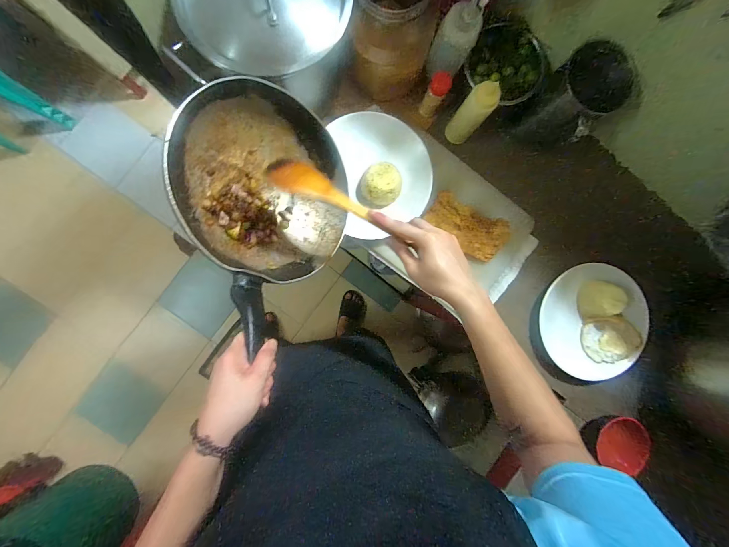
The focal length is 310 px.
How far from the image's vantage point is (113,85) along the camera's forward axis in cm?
140.8

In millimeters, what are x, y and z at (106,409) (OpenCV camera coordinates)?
(-1308, 691, 1572)

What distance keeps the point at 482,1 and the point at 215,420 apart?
0.66 m

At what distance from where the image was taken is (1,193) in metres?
1.50

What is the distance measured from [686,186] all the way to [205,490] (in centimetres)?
95.8

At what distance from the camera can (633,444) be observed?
0.62 meters

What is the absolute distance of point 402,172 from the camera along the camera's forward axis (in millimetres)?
646

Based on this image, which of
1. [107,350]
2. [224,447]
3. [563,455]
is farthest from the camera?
[107,350]

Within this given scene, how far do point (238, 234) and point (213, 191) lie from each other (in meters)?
0.07

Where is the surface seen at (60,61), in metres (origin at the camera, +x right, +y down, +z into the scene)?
(-1.262, -0.877, 1.287)

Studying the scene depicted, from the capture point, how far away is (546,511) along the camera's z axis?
9.18 inches

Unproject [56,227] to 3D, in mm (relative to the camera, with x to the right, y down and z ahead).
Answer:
(-1638, -243, 1651)

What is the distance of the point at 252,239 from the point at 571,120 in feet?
2.02

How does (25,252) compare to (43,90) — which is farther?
(25,252)

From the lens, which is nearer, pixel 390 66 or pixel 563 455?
pixel 563 455

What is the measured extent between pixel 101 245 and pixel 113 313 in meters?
0.45

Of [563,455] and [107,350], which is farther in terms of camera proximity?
[107,350]

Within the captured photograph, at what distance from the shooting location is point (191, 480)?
32.0 cm

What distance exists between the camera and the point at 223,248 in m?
0.46

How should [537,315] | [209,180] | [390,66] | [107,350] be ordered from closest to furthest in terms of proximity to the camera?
[209,180] → [390,66] → [537,315] → [107,350]

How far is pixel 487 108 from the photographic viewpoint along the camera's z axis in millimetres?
549

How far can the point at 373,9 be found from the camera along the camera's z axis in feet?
1.63

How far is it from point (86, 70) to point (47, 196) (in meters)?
0.71
